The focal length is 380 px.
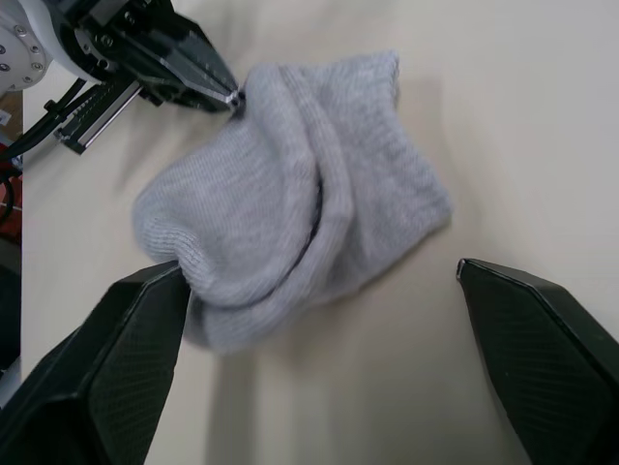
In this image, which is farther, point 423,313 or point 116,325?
point 423,313

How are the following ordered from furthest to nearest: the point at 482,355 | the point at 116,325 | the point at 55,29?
1. the point at 55,29
2. the point at 482,355
3. the point at 116,325

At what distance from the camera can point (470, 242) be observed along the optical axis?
103 millimetres

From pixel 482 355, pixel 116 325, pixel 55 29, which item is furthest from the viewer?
pixel 55 29

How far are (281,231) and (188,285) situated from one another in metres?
0.028

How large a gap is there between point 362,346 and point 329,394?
0.016 metres

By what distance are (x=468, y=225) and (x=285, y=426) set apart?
0.077 meters

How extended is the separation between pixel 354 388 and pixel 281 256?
0.145 feet

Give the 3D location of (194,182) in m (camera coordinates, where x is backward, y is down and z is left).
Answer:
(-0.118, -0.014, 0.036)

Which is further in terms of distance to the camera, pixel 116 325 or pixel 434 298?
pixel 434 298

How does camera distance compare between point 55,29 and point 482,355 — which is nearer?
point 482,355

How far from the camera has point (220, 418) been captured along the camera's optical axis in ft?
0.397

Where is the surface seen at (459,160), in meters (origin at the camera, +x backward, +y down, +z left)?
(-0.113, -0.020, -0.045)

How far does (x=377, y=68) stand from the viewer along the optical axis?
12.5 cm

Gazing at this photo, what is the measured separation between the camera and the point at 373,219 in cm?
10.7

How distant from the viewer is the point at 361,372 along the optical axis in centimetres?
10.5

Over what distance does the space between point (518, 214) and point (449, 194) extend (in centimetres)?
1.9

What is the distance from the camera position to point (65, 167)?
0.921 ft

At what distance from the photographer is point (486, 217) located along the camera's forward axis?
10.4 cm

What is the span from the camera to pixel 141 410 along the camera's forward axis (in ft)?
0.226

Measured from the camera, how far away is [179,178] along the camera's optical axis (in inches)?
4.72

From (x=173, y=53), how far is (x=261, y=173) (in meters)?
0.075

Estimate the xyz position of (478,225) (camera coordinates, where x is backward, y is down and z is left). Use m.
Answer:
(-0.104, -0.001, -0.046)
